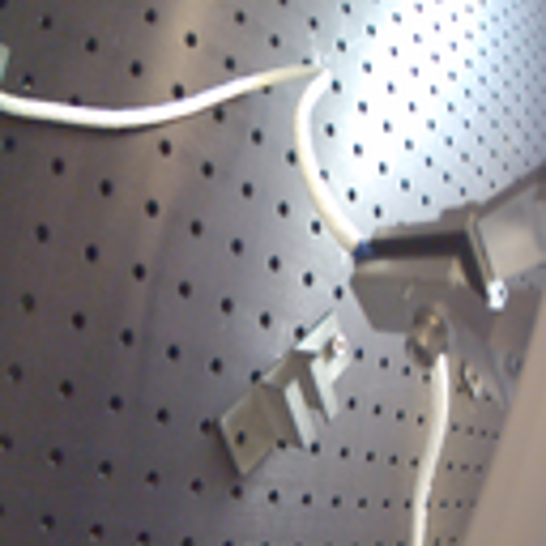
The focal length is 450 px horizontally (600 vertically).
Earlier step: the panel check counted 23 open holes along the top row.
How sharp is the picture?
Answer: Blurry and low resolution
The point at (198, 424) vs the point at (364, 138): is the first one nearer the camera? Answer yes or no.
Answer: yes
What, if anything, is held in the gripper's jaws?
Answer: Nothing that can be clearly seen
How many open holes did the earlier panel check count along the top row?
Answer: The earlier check counted 23 open holes along the top row.
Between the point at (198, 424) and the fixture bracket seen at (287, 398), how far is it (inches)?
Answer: approx. 1.9 in
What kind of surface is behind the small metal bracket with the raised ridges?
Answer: A metal panel full of holes
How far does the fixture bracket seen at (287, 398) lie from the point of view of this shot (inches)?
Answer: approx. 8.9 in
